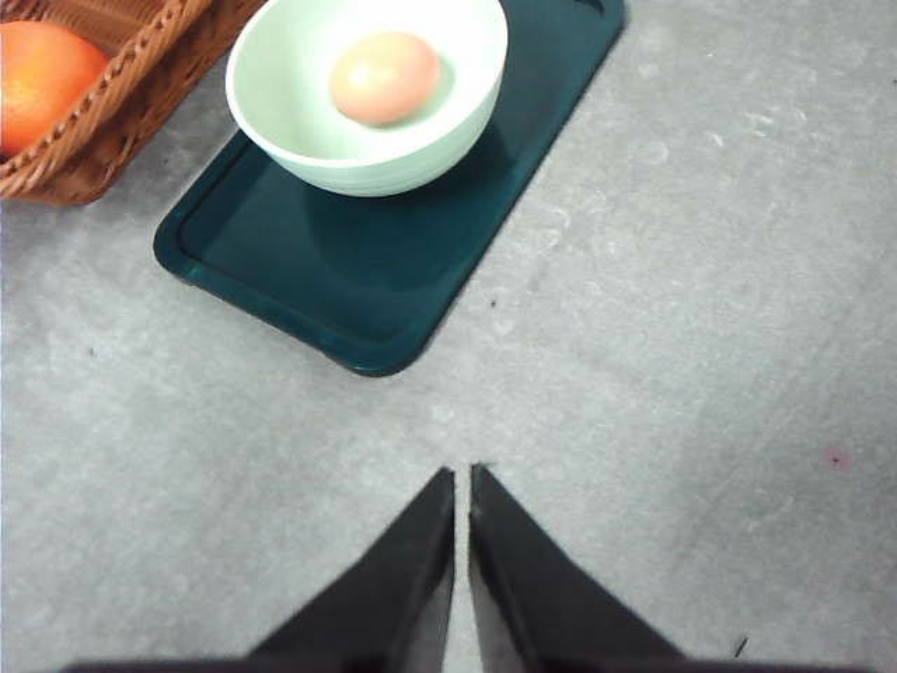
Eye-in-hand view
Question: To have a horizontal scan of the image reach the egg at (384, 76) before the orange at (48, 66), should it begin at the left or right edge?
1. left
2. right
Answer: 2. right

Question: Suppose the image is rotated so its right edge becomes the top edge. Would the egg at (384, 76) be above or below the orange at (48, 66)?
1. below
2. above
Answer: 2. above

